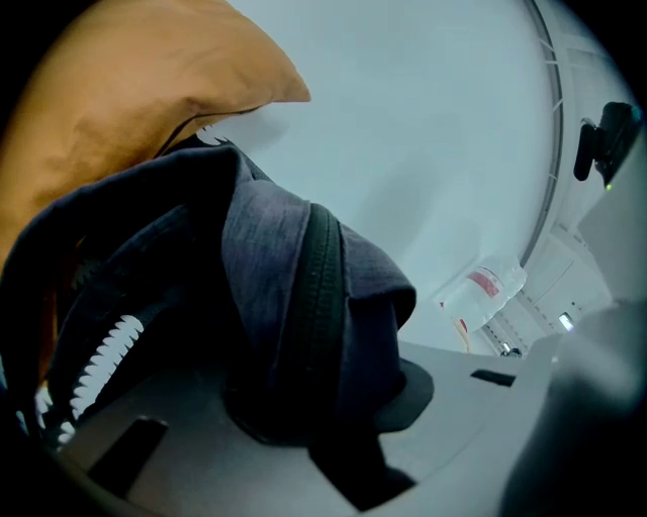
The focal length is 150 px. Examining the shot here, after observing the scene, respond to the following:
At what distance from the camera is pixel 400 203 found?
0.382 m

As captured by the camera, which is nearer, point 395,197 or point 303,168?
point 303,168

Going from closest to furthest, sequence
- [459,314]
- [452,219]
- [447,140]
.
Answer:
[447,140] → [452,219] → [459,314]

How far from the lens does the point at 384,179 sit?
1.090ft

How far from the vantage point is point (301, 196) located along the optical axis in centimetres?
30.8

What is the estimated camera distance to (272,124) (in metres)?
0.216

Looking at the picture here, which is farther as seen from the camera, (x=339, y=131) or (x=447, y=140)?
(x=447, y=140)

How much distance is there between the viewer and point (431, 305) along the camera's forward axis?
642 mm

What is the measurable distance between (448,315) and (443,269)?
0.760ft

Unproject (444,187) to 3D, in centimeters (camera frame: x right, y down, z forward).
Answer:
(37.5, -22.2, 38.3)

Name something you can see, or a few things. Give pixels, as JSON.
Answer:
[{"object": "black strap", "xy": [317, 302]}]

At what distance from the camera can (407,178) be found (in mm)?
343

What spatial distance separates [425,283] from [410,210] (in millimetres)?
416

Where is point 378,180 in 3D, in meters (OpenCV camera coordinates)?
(0.128, -0.185, 0.331)

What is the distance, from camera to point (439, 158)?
0.324m

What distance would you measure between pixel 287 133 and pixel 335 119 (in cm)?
9.7

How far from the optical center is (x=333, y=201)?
0.333 metres

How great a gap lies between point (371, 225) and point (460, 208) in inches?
15.83
